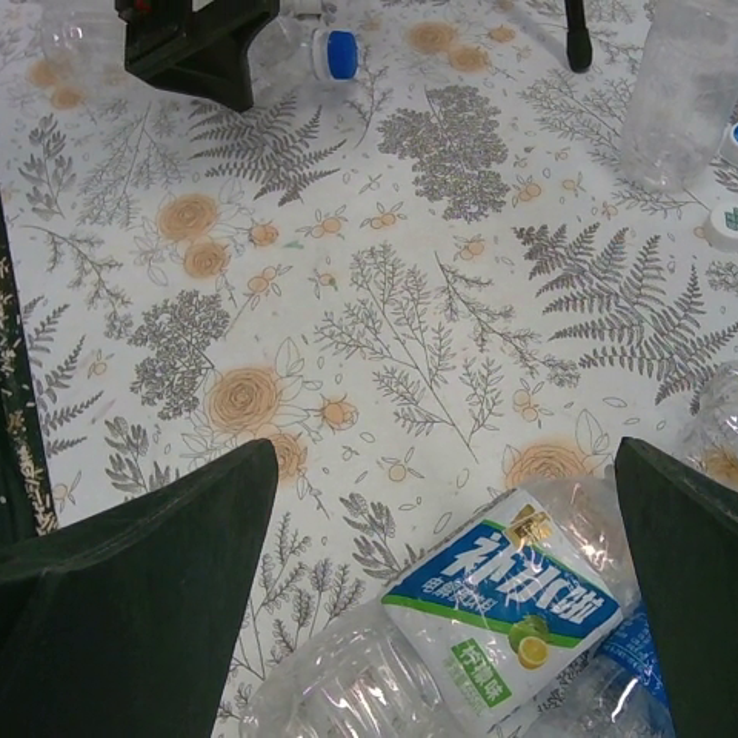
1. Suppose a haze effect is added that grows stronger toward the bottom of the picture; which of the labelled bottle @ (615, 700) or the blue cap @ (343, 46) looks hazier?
The labelled bottle
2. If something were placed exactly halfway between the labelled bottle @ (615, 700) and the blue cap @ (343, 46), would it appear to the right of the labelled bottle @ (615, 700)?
No
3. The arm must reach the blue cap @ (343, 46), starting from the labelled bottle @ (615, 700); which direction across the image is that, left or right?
Left
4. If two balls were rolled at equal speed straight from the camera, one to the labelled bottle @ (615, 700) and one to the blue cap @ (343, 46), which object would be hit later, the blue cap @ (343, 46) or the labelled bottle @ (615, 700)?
The blue cap
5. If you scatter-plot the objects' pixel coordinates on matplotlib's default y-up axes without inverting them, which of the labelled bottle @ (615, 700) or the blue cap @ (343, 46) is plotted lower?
The blue cap
